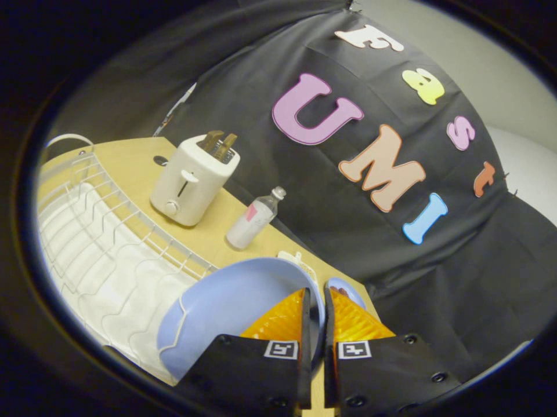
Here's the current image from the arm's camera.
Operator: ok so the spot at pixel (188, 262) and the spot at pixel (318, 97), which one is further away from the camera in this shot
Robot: the spot at pixel (318, 97)
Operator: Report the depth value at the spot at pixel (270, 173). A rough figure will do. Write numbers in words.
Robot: seventy-six centimetres
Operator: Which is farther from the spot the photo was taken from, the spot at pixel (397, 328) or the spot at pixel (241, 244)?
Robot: the spot at pixel (397, 328)
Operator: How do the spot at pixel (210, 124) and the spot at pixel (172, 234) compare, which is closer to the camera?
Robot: the spot at pixel (172, 234)
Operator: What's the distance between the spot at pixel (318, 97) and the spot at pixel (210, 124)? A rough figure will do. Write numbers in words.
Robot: forty-seven centimetres
